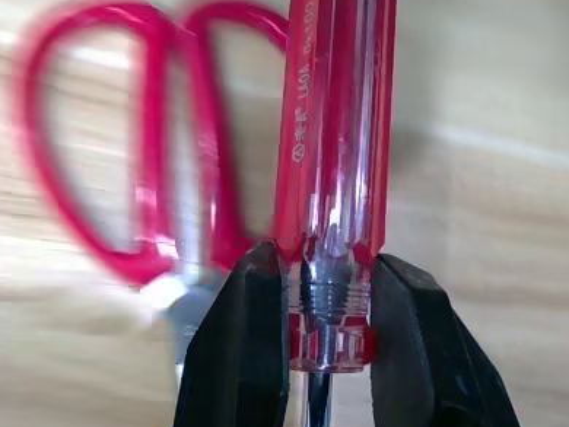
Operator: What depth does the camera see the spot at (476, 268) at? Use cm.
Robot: 18.7 cm
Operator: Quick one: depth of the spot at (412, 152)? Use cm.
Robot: 19.4 cm
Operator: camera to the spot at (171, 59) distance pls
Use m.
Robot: 0.179 m
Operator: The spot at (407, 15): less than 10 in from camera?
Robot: yes
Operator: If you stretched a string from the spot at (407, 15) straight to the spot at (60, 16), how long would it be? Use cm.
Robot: 11.6 cm
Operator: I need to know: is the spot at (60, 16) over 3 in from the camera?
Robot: yes
